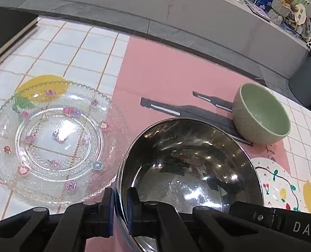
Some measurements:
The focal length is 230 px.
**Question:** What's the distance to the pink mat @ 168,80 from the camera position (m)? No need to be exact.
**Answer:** Somewhere near 0.34 metres.

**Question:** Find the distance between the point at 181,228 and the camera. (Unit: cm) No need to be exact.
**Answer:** Roughly 8 centimetres from the viewpoint.

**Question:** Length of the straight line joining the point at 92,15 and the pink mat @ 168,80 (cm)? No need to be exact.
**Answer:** Approximately 103 centimetres.

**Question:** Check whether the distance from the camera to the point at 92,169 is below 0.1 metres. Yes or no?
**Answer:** No.

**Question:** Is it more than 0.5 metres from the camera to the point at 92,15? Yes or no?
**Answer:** Yes.

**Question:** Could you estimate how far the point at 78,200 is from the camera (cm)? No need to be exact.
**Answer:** Depth: 20 centimetres.

